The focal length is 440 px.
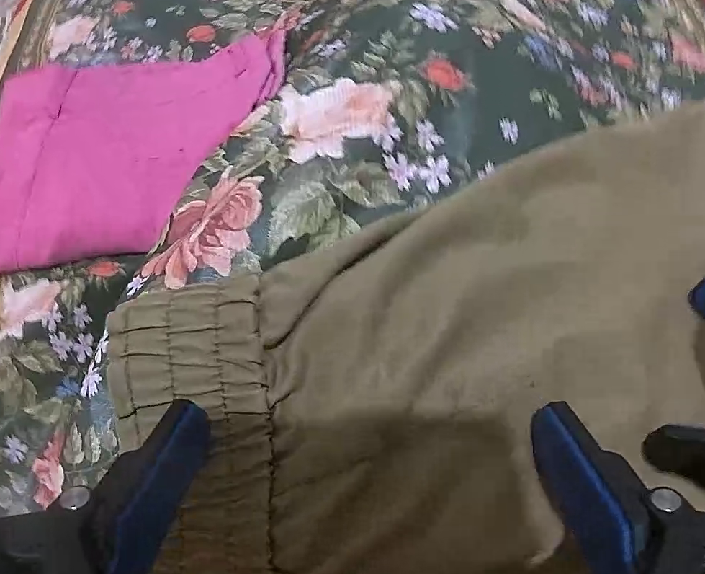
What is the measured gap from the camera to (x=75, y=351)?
0.23 meters

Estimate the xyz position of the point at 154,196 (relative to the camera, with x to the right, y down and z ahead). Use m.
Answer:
(-0.127, -0.058, 0.261)

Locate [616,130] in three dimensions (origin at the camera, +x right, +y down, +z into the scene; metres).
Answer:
(0.140, -0.084, 0.196)

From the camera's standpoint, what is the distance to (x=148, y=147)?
27.2 centimetres

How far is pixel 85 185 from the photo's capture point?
0.25 meters

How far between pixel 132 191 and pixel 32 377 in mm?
133

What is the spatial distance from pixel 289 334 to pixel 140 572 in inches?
2.93

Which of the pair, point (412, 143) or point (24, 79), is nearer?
point (412, 143)

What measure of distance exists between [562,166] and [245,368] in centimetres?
14.6

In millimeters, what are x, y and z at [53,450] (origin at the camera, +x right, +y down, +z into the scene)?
(-161, 86, 186)

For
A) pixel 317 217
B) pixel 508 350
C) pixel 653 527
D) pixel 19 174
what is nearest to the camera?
pixel 653 527

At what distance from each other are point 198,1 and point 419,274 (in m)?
0.39

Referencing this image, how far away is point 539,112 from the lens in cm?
19.2

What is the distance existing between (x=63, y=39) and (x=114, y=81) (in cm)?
10.5

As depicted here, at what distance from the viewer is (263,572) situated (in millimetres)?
96

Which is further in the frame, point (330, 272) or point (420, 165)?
point (420, 165)

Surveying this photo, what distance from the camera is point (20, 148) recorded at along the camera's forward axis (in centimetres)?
24.6

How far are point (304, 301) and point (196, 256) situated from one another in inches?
2.39

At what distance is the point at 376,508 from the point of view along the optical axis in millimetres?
102

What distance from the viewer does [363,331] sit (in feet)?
0.40

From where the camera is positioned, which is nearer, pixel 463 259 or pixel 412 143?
pixel 463 259

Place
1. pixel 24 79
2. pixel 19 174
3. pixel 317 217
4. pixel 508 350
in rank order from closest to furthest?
pixel 508 350
pixel 317 217
pixel 19 174
pixel 24 79

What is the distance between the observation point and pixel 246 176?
0.587 ft
